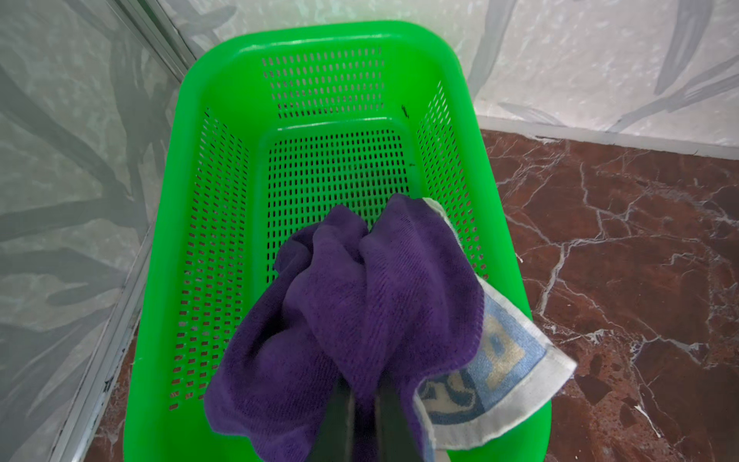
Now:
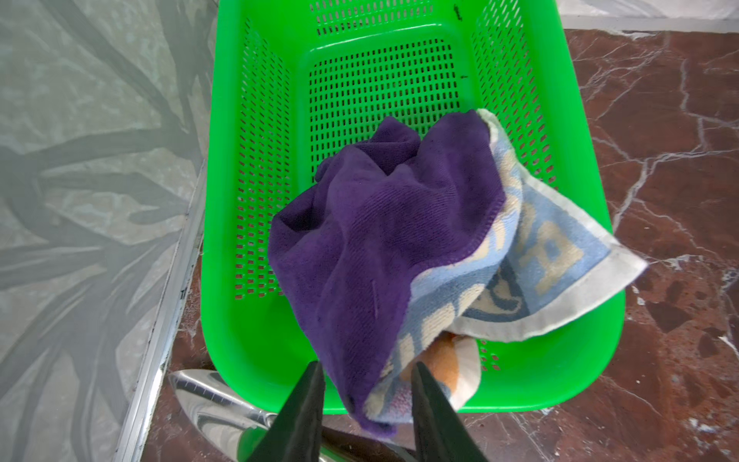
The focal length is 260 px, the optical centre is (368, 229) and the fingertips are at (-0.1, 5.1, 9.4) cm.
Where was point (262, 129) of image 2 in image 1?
[216, 203]
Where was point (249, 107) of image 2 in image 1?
[205, 178]
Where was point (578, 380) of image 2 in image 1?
out of view
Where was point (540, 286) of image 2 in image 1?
[490, 380]
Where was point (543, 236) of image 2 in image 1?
[487, 329]
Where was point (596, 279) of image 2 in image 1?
[538, 378]
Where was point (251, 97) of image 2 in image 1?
[208, 168]
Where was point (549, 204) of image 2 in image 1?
[490, 300]
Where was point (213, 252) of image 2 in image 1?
[146, 359]
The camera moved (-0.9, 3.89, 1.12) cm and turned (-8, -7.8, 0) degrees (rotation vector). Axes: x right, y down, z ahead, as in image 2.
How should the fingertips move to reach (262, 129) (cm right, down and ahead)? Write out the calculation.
In image 1: (216, 203)
Lens distortion: small, but non-square pixels can throw off triangulation
Depth by eye ~ 24.9 cm
Right of the camera ~ -10.2 cm
Down from the camera ~ -9.0 cm
Offset = (right, down, depth) - fingertips = (-10.2, -9.0, 24.9) - (-0.1, 5.1, 9.4) = (-10.1, -14.1, 15.5) cm
Between the fingers? no
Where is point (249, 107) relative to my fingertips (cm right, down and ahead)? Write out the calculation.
In image 1: (205, 178)
Lens distortion: small, but non-square pixels can throw off triangulation
Depth by eye ~ 23.4 cm
Right of the camera ~ -10.7 cm
Down from the camera ~ -10.3 cm
Offset = (right, down, depth) - fingertips = (-10.7, -10.3, 23.4) - (-0.1, 5.1, 9.4) = (-10.6, -15.4, 14.0) cm
Between the fingers? no
